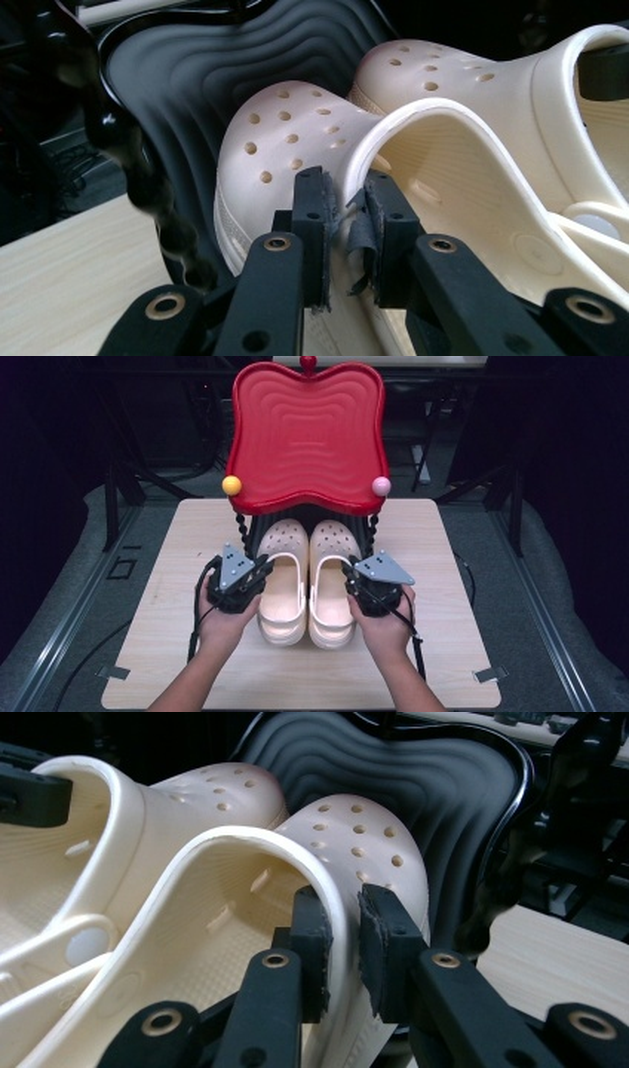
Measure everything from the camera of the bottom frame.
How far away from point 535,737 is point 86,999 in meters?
1.283

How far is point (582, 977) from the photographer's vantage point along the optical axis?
37.6cm

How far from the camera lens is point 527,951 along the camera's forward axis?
0.399 metres

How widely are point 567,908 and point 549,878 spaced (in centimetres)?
33.0

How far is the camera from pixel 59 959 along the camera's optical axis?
0.298 feet

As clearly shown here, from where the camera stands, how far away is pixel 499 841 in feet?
0.822

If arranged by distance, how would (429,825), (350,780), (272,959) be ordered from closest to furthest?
(272,959)
(429,825)
(350,780)

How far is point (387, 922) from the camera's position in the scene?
79mm

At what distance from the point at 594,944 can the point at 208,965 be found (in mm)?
500

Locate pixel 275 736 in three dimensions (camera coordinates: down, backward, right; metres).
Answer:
(-0.165, -0.346, -0.042)

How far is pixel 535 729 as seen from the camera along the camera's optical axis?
1027 mm

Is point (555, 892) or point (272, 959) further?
point (555, 892)

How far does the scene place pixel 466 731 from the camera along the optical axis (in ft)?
0.976

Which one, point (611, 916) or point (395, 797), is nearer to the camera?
point (395, 797)

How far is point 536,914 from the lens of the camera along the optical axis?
1.520 ft

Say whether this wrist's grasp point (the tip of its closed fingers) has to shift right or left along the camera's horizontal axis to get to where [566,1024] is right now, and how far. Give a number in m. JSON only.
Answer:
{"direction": "right", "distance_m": 0.034}

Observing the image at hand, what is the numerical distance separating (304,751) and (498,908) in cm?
26.3

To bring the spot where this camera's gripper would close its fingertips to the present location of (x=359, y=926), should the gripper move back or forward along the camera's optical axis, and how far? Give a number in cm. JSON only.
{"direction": "back", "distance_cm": 1.9}

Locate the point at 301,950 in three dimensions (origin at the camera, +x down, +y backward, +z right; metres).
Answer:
(0.014, -0.076, -0.003)

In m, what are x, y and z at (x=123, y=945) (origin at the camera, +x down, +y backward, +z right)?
(0.017, -0.099, -0.059)

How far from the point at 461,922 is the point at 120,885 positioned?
0.209 meters

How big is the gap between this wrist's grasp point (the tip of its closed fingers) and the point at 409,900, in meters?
0.046

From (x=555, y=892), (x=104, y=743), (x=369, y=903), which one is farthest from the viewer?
(x=555, y=892)

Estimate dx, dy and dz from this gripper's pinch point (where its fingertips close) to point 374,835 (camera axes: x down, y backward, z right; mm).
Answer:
(-33, -46, 21)

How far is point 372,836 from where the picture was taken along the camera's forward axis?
157 mm

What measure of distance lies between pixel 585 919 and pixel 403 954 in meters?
1.667

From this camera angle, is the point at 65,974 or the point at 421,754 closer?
the point at 65,974
